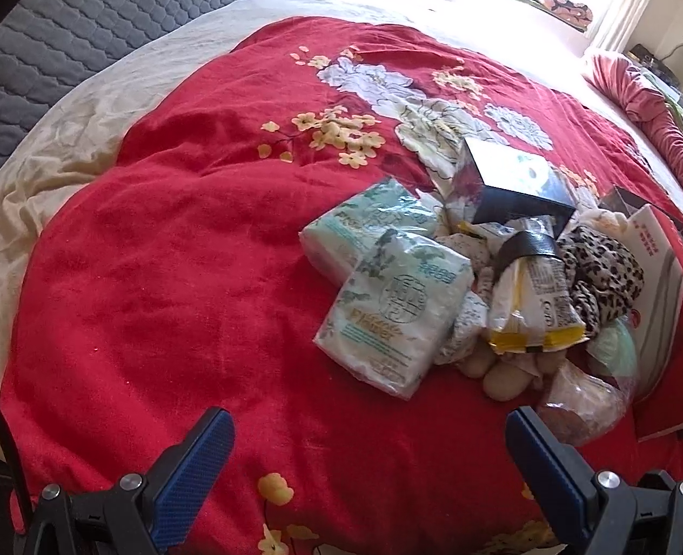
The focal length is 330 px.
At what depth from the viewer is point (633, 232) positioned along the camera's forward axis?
19.6 cm

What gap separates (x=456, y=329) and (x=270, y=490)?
0.124 meters

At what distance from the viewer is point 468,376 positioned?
17.1 centimetres

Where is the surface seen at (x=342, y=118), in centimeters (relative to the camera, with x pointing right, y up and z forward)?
(-0.2, 16.0, 30.7)

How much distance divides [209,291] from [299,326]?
5.7 cm

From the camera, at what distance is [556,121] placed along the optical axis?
441mm

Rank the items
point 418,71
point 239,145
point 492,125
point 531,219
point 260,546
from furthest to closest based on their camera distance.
point 418,71 > point 492,125 > point 239,145 > point 531,219 > point 260,546

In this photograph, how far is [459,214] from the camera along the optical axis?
0.238 metres

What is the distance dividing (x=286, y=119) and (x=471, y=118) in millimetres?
231

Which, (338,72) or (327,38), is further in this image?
(327,38)

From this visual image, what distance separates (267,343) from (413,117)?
0.294m

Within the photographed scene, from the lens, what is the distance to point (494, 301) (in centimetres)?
15.7

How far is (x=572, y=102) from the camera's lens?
50.5cm

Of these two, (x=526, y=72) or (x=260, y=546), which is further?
(x=526, y=72)

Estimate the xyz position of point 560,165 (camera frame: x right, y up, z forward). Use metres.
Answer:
(0.272, 0.153, 0.339)

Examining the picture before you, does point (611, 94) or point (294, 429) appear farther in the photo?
point (611, 94)

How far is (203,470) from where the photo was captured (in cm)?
8.2

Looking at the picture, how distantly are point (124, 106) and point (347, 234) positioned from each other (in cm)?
34.5

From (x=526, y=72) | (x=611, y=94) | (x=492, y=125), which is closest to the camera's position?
(x=492, y=125)

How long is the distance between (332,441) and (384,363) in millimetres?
48

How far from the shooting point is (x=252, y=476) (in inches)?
5.32

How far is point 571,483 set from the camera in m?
0.056

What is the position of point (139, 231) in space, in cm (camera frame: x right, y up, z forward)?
(-13.7, 3.4, 19.4)
